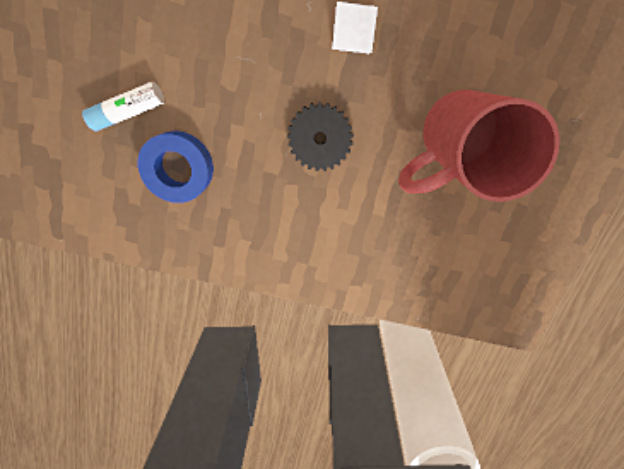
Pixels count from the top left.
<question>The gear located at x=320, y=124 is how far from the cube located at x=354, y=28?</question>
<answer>7.7 cm</answer>
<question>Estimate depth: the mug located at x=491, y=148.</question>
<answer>35.2 cm</answer>
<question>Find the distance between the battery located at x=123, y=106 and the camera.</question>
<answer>34.9 cm</answer>
